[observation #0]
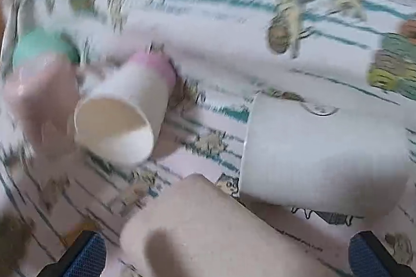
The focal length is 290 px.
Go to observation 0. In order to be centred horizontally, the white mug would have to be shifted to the left.
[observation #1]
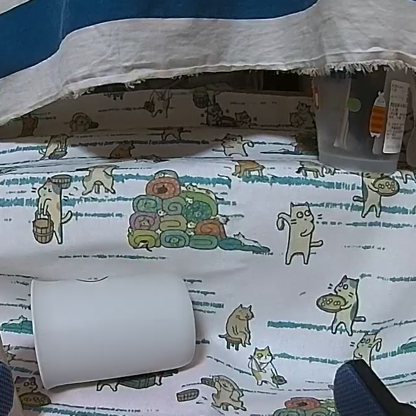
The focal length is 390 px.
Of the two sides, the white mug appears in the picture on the left.
